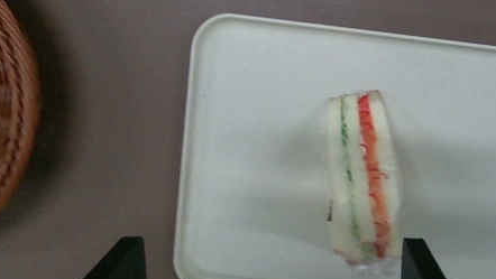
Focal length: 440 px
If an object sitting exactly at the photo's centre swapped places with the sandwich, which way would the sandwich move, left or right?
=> Left.
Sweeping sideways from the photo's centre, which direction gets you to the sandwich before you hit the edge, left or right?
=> Right.
